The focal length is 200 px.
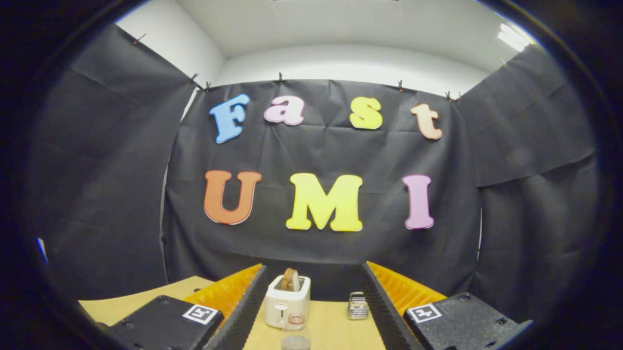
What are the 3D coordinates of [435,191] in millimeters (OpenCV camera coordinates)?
(616, 81, 829)

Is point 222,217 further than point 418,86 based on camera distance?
No

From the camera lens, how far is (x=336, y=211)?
2.801 feet

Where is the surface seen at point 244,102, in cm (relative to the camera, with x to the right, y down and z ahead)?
(-45.5, -58.1, 120.6)

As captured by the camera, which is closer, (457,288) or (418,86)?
(457,288)

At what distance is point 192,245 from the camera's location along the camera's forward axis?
840mm

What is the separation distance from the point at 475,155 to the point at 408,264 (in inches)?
32.20

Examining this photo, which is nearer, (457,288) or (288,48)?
(457,288)

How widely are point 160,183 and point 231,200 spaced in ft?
1.655

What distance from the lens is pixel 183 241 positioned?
863mm

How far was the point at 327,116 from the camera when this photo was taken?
1099 millimetres

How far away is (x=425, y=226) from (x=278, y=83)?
4.503 ft

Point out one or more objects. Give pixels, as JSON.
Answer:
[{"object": "bottle", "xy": [296, 341]}, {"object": "pale wooden bench", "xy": [343, 339]}]

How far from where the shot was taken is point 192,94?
1.227 meters

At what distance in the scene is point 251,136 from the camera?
1.089 metres

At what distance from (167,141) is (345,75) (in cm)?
141.5

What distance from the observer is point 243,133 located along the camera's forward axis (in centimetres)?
110.4

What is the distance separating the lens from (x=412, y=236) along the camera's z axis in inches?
30.03
